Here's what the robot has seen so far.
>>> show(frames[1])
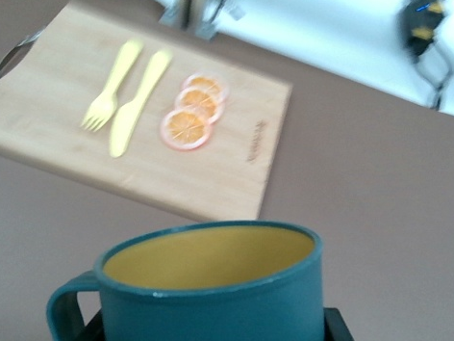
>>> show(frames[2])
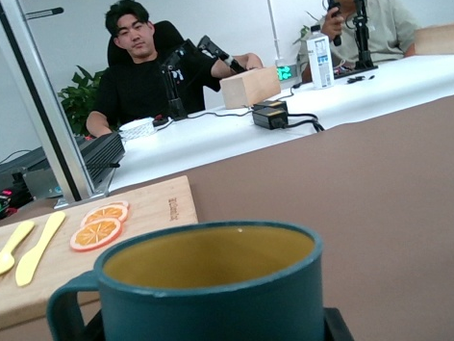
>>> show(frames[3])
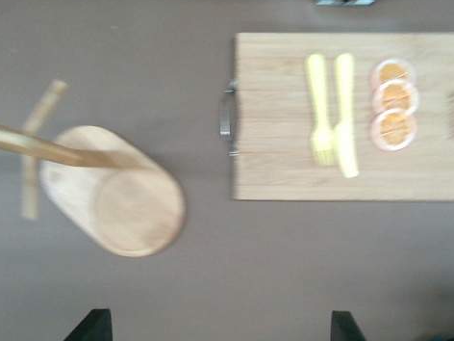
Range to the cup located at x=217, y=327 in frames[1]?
around 8.9 cm
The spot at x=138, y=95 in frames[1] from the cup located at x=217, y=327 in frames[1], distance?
around 41.0 cm
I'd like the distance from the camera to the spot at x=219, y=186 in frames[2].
around 52.5 cm
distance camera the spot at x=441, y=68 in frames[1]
around 67.3 cm
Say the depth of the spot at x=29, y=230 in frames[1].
around 37.1 cm
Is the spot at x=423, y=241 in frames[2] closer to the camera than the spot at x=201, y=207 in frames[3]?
yes
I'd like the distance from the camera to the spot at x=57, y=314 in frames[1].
around 13.8 cm
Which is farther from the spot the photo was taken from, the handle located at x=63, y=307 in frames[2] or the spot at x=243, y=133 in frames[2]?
the spot at x=243, y=133 in frames[2]
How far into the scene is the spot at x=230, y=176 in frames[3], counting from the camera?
around 54.1 cm
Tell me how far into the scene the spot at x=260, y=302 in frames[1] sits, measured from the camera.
around 9.2 cm
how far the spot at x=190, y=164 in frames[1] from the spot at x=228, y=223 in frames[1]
around 27.7 cm
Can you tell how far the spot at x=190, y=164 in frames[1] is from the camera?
around 43.0 cm
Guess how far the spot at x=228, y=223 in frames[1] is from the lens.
around 15.7 cm
